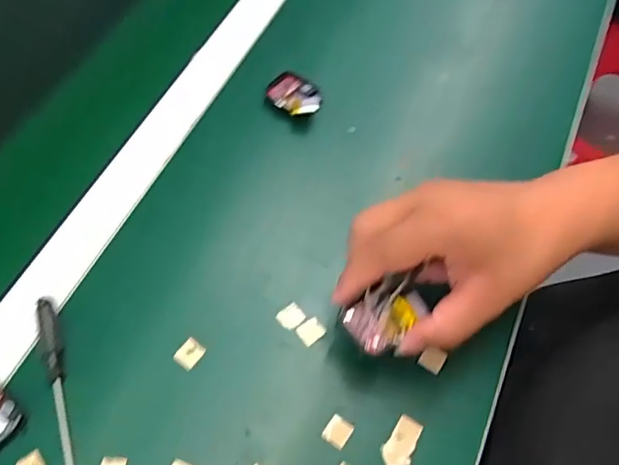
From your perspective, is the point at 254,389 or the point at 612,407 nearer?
the point at 612,407

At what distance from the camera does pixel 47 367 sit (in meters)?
0.326

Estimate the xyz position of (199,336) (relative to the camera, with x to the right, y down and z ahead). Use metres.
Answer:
(-0.078, 0.073, 0.356)

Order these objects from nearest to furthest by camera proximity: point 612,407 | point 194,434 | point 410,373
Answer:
point 612,407 → point 194,434 → point 410,373

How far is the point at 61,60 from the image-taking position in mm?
1139

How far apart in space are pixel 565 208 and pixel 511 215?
0.033 m

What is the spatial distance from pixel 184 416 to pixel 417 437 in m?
0.151

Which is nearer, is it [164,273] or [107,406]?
[107,406]

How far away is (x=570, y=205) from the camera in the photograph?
0.314 m

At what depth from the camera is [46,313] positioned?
344 millimetres

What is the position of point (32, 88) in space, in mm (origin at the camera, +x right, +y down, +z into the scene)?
(-636, -327, 1169)

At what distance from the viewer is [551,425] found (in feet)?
1.109

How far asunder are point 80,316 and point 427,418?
0.246 meters

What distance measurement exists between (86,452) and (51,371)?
0.188 ft

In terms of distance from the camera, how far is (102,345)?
1.125 ft

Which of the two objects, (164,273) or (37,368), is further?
(164,273)

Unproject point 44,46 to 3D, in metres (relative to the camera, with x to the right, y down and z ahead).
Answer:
(-0.575, -0.400, 1.115)

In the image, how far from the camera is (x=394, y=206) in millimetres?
317

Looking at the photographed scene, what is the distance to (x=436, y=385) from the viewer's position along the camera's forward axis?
1.149 feet

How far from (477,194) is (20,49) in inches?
44.94

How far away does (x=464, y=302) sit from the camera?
0.304m

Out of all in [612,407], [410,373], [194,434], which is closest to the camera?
[612,407]

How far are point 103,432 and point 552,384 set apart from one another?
0.303m
